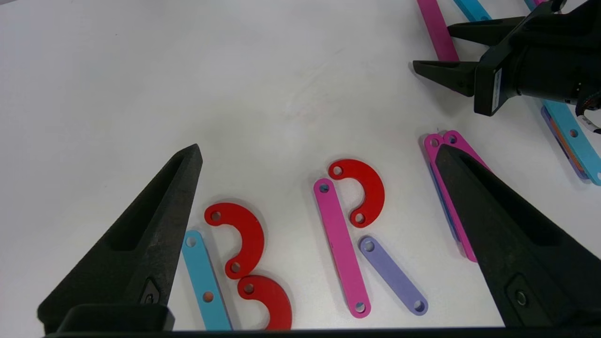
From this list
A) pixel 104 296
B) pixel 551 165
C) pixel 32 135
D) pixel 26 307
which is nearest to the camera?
pixel 104 296

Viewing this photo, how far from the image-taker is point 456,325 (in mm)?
284

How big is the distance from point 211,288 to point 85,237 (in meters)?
0.129

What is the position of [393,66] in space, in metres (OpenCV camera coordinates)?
(0.104, -0.109, 0.329)

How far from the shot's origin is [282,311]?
0.270 metres

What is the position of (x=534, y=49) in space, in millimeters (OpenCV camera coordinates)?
(184, -91, 233)

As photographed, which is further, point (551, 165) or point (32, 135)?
point (551, 165)

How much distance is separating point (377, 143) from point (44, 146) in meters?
0.330

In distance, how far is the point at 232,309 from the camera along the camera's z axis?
10.81 inches

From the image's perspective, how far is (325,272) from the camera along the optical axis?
0.936 ft

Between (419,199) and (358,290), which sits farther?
(419,199)

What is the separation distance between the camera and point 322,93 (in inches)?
12.54

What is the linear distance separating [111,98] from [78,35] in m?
0.083

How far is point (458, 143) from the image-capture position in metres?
0.303

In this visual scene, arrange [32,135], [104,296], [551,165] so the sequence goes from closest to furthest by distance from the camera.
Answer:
[104,296] → [32,135] → [551,165]

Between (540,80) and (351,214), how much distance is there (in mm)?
190

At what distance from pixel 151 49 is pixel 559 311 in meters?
0.366

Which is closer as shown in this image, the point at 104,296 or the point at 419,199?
the point at 104,296

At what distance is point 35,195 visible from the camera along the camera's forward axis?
0.933ft

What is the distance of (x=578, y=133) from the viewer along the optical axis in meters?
0.315

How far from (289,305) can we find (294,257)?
42 mm

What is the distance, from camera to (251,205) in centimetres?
29.3

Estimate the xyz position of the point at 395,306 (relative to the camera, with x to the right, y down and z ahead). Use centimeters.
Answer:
(9.2, 13.2, 28.4)
